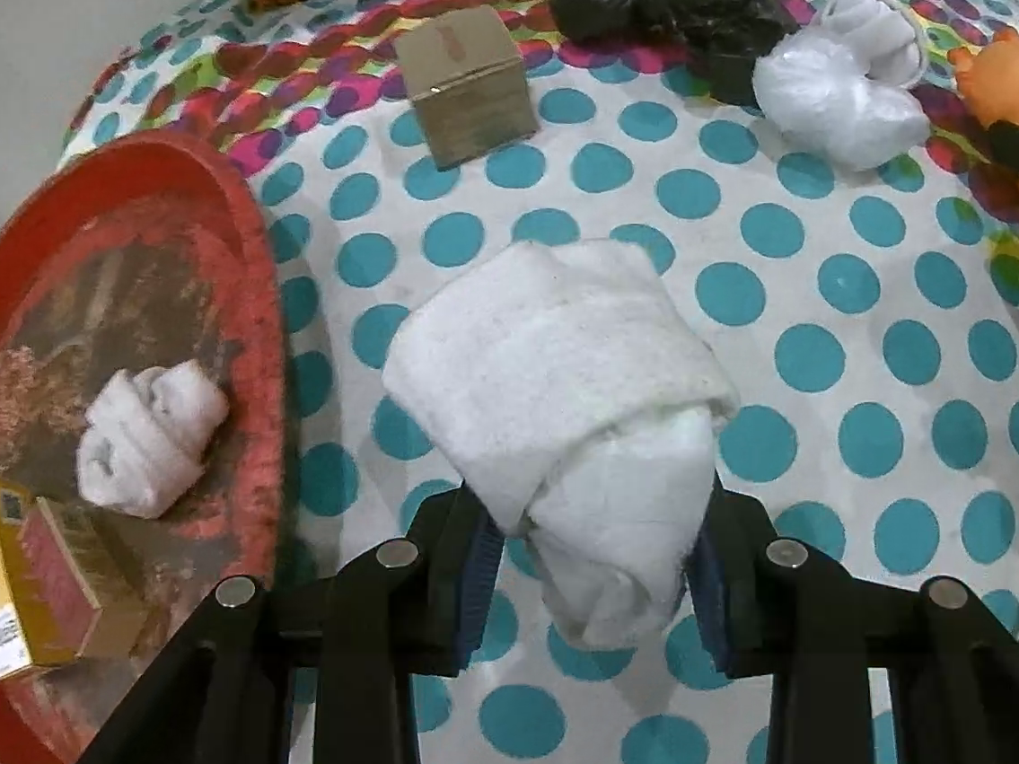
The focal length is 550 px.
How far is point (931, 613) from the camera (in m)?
0.058
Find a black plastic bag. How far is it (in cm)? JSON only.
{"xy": [668, 9], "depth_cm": 20.2}
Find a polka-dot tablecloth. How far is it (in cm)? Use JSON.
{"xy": [847, 274], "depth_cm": 18.6}
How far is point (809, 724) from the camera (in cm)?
4.4
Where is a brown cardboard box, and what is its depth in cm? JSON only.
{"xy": [466, 85], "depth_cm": 18.4}
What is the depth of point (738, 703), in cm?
12.5
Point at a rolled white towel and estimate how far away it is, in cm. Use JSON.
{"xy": [569, 408], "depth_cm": 8.8}
